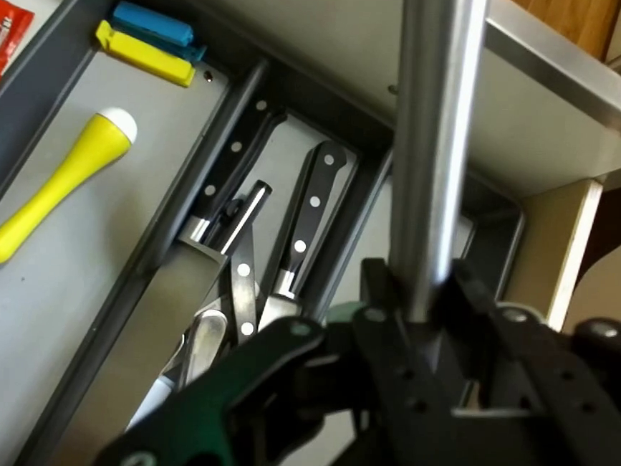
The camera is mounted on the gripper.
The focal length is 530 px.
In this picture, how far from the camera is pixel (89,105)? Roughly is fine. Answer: 0.34 meters from the camera.
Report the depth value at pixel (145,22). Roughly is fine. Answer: I'd say 0.34 meters.
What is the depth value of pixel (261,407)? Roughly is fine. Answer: Close to 0.10 meters.
